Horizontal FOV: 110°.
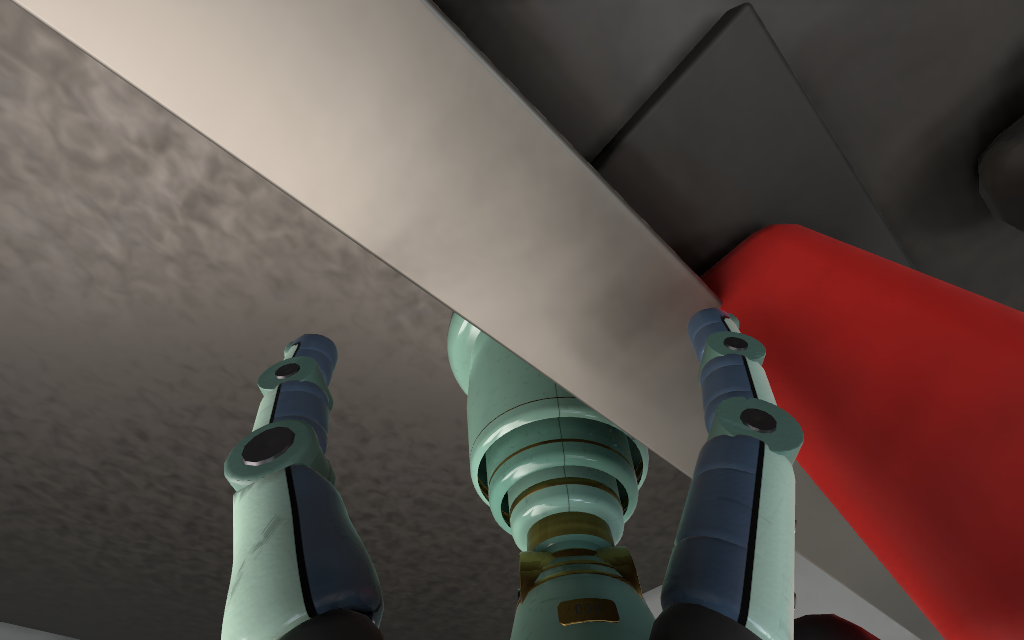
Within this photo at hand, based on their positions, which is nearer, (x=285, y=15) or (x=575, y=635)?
(x=285, y=15)

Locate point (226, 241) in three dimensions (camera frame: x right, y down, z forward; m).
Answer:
(-0.708, -0.195, 0.895)

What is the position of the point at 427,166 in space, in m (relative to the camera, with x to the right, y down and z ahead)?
(-0.022, -0.040, 0.095)

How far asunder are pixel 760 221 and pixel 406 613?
8.133ft

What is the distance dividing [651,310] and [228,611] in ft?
0.376

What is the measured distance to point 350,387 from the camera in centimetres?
113.5

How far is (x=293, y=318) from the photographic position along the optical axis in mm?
1008

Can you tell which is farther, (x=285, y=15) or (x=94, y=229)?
(x=94, y=229)

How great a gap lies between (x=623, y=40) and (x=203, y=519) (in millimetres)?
2079

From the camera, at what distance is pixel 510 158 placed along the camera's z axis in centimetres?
9.4

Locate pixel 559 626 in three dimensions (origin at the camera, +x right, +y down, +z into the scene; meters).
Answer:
(0.047, 0.302, 0.355)

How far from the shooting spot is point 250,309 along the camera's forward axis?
0.991 meters

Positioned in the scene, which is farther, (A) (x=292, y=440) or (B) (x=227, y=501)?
(B) (x=227, y=501)

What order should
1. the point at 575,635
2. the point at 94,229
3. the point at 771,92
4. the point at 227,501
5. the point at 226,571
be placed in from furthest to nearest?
1. the point at 226,571
2. the point at 227,501
3. the point at 94,229
4. the point at 575,635
5. the point at 771,92

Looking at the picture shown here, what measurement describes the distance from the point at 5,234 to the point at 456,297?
1.449m

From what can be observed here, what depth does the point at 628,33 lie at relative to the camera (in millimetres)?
113

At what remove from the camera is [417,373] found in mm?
1111

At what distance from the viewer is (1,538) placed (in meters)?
1.516

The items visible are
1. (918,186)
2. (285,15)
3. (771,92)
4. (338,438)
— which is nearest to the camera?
(285,15)

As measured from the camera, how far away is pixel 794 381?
0.086m

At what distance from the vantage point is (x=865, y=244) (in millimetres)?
137

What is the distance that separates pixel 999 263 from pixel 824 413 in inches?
6.55

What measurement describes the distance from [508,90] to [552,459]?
49.0 cm
